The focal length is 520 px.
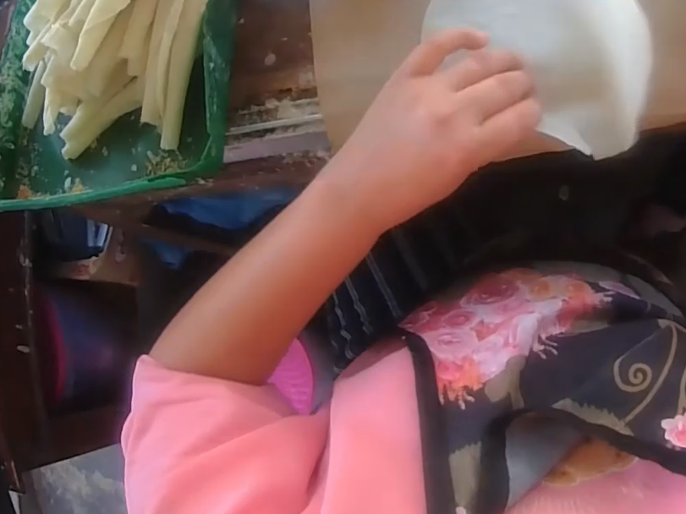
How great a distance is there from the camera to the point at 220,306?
33.9cm

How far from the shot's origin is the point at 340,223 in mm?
309

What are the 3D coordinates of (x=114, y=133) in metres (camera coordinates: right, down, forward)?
(-0.193, -0.087, 0.388)

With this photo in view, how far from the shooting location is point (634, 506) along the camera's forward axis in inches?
7.63

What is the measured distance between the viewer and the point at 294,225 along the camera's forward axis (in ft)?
1.05

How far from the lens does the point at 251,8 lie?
0.37 meters

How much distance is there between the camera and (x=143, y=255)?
0.82m

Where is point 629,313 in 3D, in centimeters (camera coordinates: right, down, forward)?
(19.5, 4.5, 32.3)

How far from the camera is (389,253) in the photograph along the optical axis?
21.16 inches

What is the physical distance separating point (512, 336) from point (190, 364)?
8.44 inches

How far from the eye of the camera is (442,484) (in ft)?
0.73

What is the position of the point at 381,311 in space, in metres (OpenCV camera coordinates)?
(0.037, 0.053, 0.521)

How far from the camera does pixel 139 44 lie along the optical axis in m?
0.33
